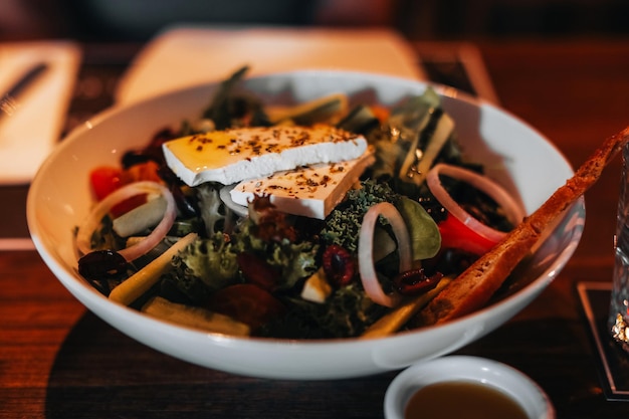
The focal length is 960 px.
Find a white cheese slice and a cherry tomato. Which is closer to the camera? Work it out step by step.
White cheese slice: pixel (257, 151), depth: about 42.9 cm
Cherry tomato: pixel (247, 304), depth: about 37.7 cm
Depths: 37.7 < 42.9
Closer to the camera: cherry tomato
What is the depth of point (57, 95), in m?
0.621
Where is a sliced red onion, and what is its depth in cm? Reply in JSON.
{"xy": [369, 251], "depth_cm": 38.7}
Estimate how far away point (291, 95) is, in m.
0.541
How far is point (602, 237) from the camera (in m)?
0.478
